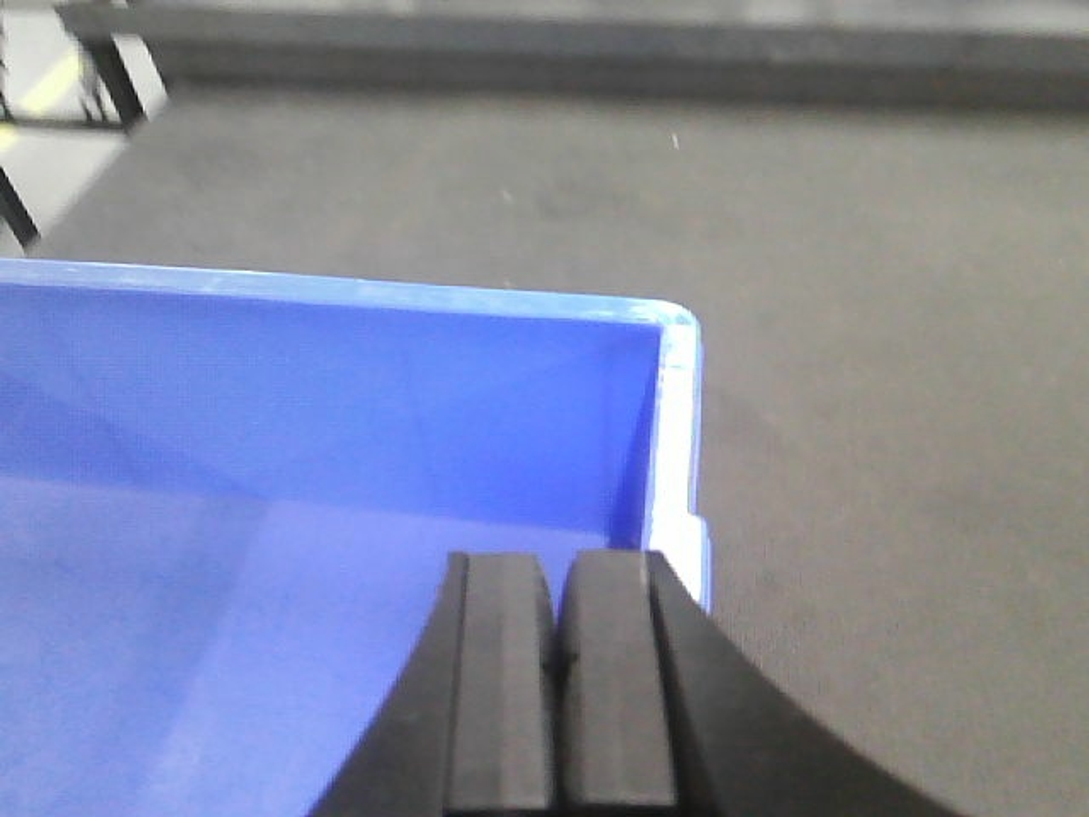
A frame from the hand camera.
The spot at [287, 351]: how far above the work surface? About 14.5 cm
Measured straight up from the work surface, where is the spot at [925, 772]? About 0.0 cm
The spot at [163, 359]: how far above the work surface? About 13.1 cm
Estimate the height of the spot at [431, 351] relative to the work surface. About 15.2 cm
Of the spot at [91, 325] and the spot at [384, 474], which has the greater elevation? The spot at [91, 325]
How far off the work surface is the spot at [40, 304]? About 16.5 cm
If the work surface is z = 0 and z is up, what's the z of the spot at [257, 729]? About 1.5 cm
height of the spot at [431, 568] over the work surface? About 1.5 cm
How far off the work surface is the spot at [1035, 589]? About 0.0 cm
